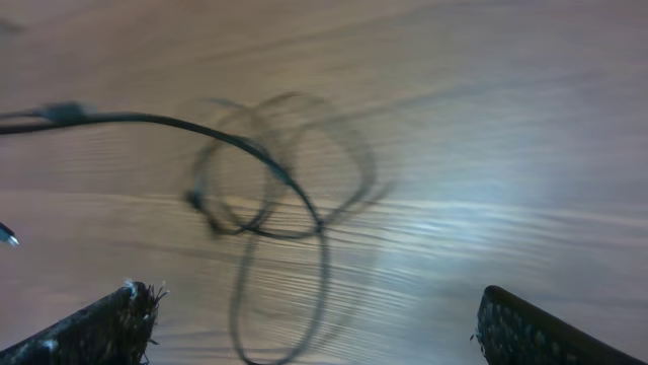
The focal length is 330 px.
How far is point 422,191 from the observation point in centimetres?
32.9

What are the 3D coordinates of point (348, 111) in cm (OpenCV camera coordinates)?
(3.2, -8.0, 37.9)

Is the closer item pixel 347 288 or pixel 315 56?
pixel 347 288

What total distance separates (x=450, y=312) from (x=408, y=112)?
20.2 cm

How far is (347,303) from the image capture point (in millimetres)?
339

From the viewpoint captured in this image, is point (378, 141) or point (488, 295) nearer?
point (488, 295)

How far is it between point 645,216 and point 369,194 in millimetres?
225

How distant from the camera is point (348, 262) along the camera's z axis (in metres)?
0.35

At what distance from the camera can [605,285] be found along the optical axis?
0.26m

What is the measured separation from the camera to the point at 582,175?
277mm

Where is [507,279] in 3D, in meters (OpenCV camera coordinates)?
(0.164, 0.086, 0.286)

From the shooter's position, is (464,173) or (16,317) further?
(16,317)

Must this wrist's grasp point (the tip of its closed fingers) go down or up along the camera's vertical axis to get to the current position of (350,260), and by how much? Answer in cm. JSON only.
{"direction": "down", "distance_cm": 4.8}

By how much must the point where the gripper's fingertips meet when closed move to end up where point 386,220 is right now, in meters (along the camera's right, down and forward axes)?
(0.067, 0.006, 0.244)

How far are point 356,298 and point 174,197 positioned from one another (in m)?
0.29

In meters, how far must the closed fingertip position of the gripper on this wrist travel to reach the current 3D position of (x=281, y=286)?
0.29

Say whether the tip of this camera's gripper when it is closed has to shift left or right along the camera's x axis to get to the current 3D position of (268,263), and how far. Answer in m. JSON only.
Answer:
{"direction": "left", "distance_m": 0.061}

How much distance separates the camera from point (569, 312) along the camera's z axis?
264 mm

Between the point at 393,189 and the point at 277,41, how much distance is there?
257 mm

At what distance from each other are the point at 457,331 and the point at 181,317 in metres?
0.33

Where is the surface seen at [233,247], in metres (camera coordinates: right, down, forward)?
(-0.109, 0.083, 0.409)

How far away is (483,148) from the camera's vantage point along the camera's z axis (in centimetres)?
31.3

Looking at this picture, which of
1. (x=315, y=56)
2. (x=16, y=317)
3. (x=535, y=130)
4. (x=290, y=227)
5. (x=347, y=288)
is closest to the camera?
(x=535, y=130)

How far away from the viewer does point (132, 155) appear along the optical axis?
51.9cm

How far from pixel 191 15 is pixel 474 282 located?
546 mm

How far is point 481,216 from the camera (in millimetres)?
303

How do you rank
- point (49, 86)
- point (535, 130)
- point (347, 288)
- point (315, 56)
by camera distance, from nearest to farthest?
point (535, 130), point (347, 288), point (315, 56), point (49, 86)
